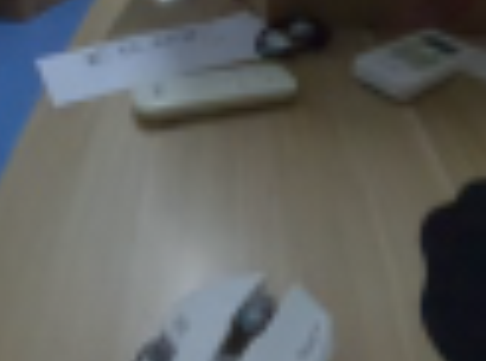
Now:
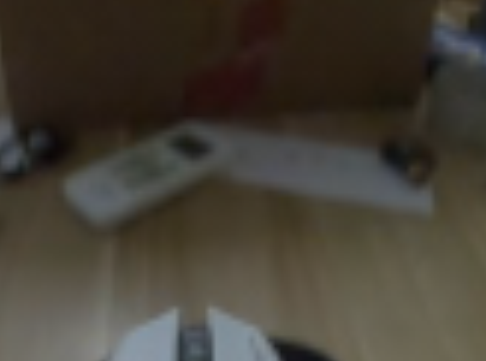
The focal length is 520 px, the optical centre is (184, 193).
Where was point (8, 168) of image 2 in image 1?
[278, 48]
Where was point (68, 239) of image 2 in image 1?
[371, 105]
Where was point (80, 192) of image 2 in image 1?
[372, 66]
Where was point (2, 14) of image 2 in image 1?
out of view
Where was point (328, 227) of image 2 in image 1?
out of view
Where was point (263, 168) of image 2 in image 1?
out of view
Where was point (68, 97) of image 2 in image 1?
out of view
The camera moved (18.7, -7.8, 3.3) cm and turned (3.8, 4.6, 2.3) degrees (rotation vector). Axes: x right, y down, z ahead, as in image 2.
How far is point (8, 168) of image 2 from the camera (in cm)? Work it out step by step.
In image 1: (278, 48)
Lens distortion: too large to triangulate
Depth ≈ 40.9 cm
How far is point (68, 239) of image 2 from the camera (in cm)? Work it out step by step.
In image 1: (371, 105)
Lens distortion: too large to triangulate
Depth ≈ 35.0 cm
